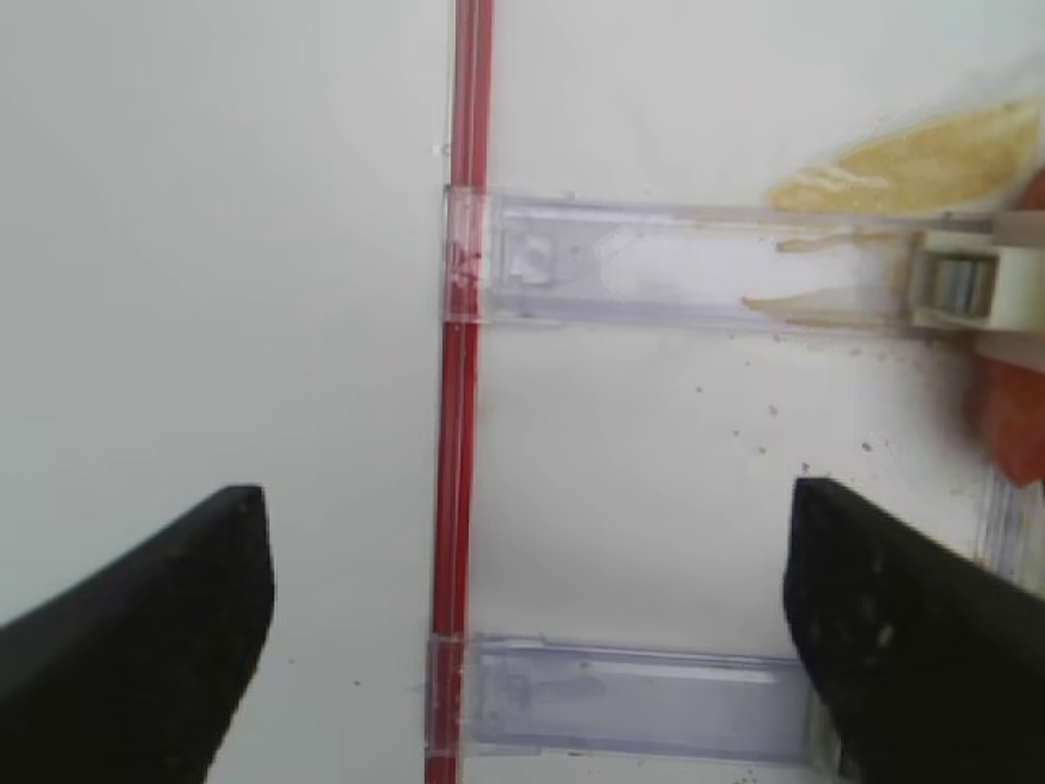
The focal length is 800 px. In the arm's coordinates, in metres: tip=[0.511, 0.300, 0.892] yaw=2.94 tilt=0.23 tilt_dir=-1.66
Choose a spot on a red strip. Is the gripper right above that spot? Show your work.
Red strip: at (474, 56)
Where the gripper would land: (534, 389)
Error right in the image ≈ -0.017 m
Error up in the image ≈ 0.095 m
Image right, in the arm's axes = (cos(yaw), sin(yaw)) = (cos(2.94), sin(2.94)) = (-0.980, 0.200)
Image up, in the arm's axes = (-sin(yaw), cos(yaw)) = (-0.200, -0.980)
Move = error right · image right + error up · image up = -0.017 · (-0.980, 0.200) + 0.095 · (-0.200, -0.980) = (-0.002, -0.097) m
Goal = tip + move = (0.511, 0.300) + (-0.002, -0.097) = (0.509, 0.203) m
Length of the move = √((-0.002)² + (-0.097)²) = 0.097 m
Lined up (within 0.02 m)? 0.097 ≥ 0.02, so no
